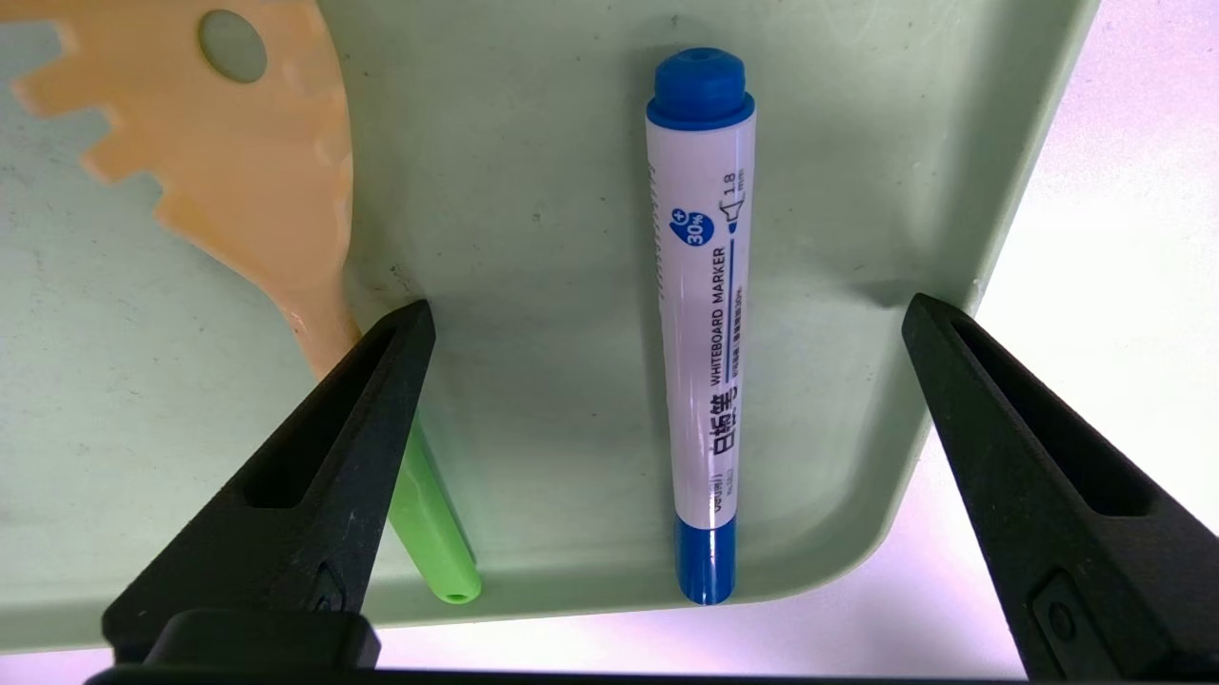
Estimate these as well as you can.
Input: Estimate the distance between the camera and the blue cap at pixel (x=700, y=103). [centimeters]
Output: 8.4
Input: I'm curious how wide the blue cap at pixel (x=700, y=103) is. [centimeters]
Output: 1.2
